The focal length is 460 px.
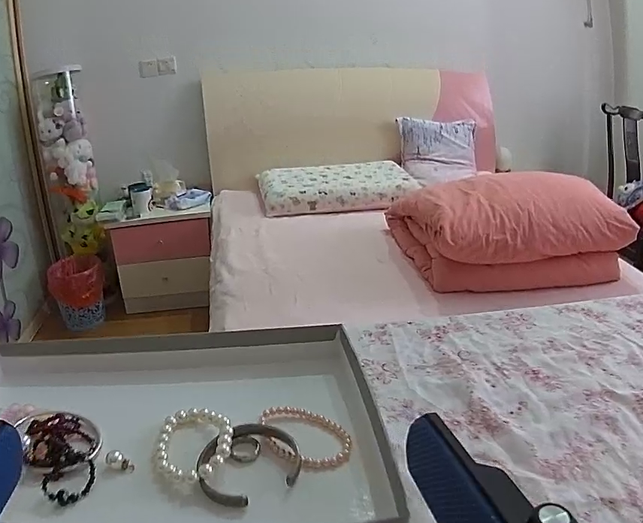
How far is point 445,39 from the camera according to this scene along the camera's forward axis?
86.36 inches

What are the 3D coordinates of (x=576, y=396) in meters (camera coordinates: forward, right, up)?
(0.341, 0.224, -0.107)

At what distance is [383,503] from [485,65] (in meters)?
2.525

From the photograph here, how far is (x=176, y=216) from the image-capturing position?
1.884m

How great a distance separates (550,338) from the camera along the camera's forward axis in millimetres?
430

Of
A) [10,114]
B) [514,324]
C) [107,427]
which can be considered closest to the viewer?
[107,427]

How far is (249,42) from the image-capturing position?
2.026 m

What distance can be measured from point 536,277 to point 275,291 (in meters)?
0.726

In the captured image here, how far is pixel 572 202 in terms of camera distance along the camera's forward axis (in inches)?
47.14

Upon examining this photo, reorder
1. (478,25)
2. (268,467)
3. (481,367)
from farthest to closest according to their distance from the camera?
(478,25)
(481,367)
(268,467)

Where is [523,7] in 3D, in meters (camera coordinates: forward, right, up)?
(2.200, 1.246, 1.435)

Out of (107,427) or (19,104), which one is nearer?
(107,427)

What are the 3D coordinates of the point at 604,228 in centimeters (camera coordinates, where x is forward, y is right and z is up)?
(116.1, 83.2, 10.5)

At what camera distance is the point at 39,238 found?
1.964m

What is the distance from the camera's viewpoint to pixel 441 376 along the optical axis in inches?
14.90

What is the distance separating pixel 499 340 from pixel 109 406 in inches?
14.24

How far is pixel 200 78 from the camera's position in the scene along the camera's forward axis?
2.037 metres

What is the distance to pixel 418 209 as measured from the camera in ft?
4.388

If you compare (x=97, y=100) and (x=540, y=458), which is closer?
(x=540, y=458)

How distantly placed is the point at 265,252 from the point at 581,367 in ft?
3.871

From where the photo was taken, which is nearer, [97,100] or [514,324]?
[514,324]

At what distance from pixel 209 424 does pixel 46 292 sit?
210.8 centimetres

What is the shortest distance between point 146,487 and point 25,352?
0.198 m
